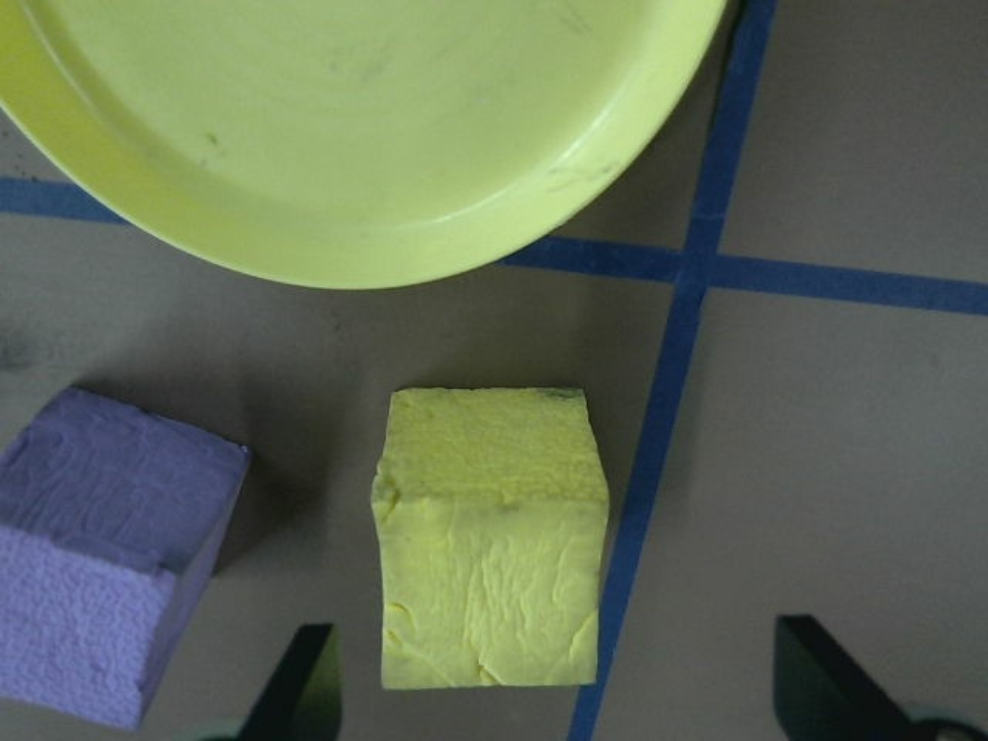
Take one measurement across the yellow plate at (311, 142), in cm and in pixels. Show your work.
Actual span ≈ 14.6 cm
Opposite edges: (36, 143), (646, 143)
Span in the image = 646 - 36 = 610 px
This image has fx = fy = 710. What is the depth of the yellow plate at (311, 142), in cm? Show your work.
Distance from the camera = focal length × actual span / span in the image = 710 × 14.6 / 610 = 17.0 cm
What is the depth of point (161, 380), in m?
0.22
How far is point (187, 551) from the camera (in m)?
0.18
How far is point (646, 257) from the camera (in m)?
0.21
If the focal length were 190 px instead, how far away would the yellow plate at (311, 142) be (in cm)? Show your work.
Distance from the camera = focal length × actual span / span in the image = 190 × 14.6 / 610 = 4.5 cm
